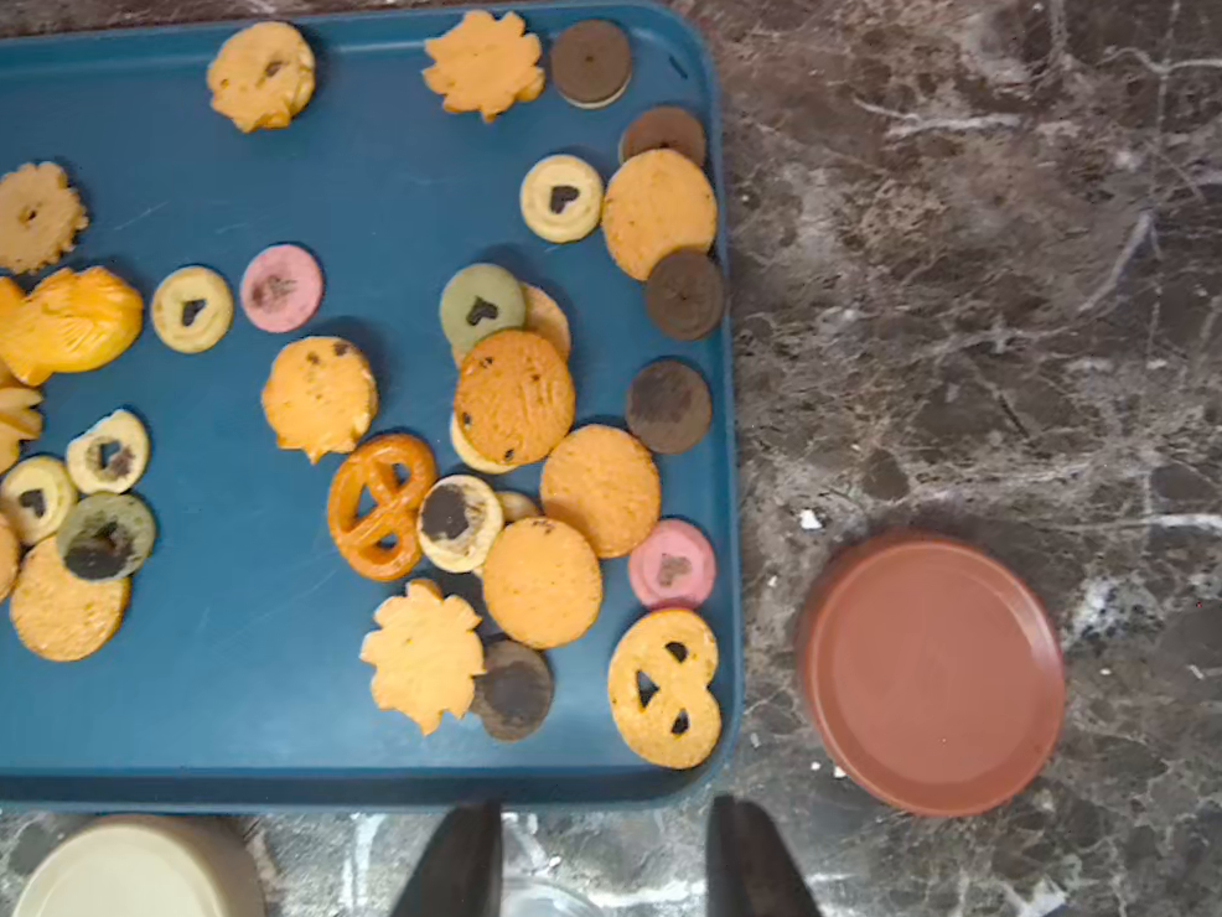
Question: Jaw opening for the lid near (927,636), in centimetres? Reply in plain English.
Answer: To grasp the lid near (927,636), the gripper must open about 8.1 centimetres.

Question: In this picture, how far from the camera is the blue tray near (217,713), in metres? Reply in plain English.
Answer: From where the picture was taken, the blue tray near (217,713) is about 0.300 metres away.

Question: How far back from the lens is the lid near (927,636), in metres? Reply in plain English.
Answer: From the viewpoint of this photo, the lid near (927,636) is 0.269 metres away.

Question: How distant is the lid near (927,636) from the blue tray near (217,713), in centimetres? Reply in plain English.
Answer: The real-world distance between the blue tray near (217,713) and the lid near (927,636) is approximately 24.8 centimetres.

